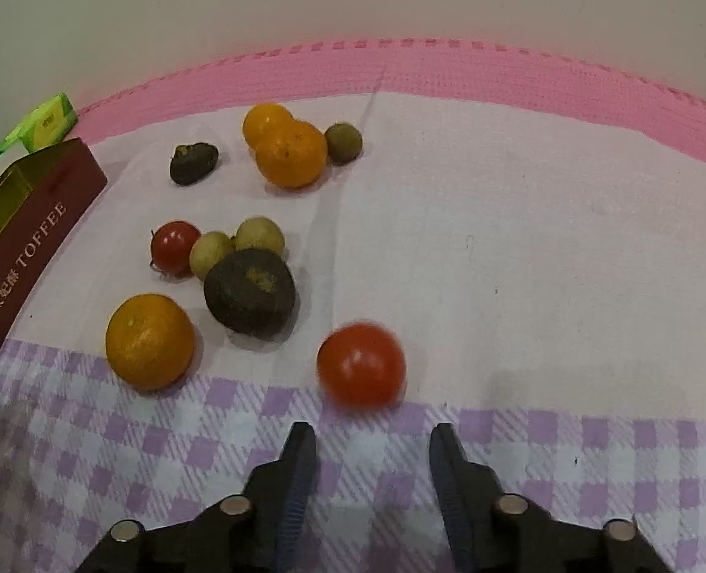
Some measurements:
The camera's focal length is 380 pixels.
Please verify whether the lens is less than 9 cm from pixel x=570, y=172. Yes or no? No
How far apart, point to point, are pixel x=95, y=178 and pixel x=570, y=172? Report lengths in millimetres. 357 mm
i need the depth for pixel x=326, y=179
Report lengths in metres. 0.216 m
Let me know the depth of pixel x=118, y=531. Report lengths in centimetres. 5.7 cm
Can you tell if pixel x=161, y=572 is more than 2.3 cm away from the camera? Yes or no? Yes
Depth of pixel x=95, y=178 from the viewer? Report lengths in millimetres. 258 mm
